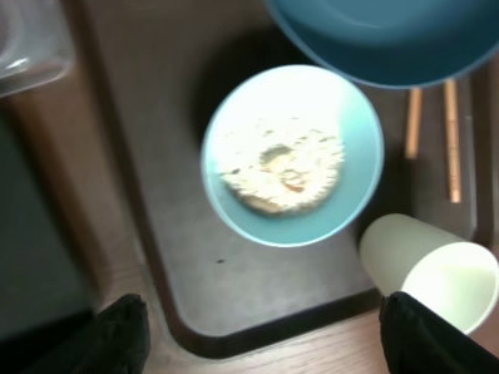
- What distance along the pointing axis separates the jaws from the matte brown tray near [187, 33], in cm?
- 21.8 cm.
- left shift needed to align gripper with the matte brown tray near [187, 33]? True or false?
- True.
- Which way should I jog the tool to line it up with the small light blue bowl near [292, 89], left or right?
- Right.
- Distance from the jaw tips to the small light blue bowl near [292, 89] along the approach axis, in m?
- 0.198 m.
